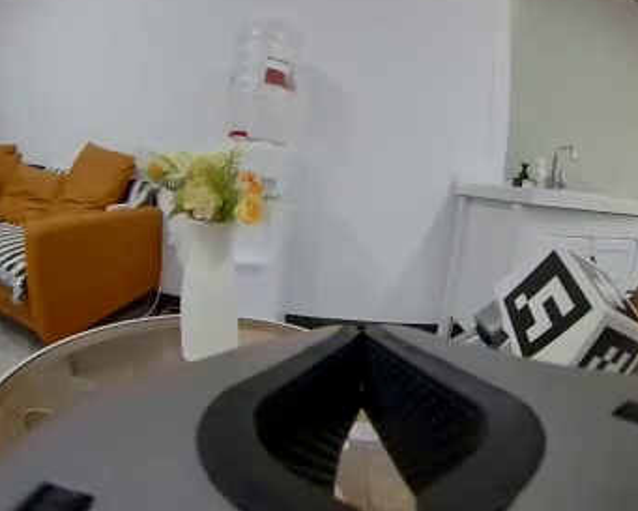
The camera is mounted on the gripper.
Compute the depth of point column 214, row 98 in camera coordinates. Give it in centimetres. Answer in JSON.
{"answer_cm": 121.7}

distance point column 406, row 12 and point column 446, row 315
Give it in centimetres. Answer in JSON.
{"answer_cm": 153.4}

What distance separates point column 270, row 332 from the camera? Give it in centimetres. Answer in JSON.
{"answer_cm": 61.3}

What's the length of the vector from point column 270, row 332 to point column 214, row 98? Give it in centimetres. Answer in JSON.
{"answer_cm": 117.1}

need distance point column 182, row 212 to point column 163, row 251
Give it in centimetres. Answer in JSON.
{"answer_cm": 121.4}

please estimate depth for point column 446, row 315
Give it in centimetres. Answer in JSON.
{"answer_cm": 133.7}

